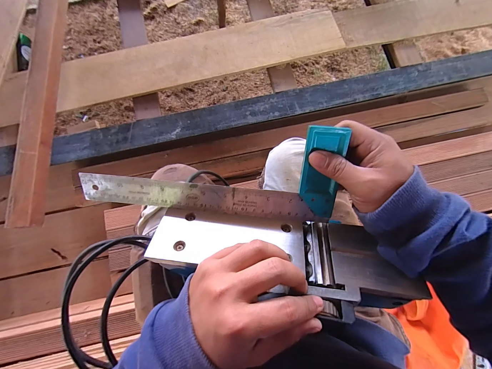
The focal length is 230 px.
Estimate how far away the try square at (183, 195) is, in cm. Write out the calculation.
Endpoints: (78, 173), (337, 192)
True span ≈ 28.8 cm
Span in pixels = √((337 - 78)² + (192 - 173)²) = 260 px
Distance = focal length · true span / span in pixels = 230 · 28.8 / 260 = 25.5 cm
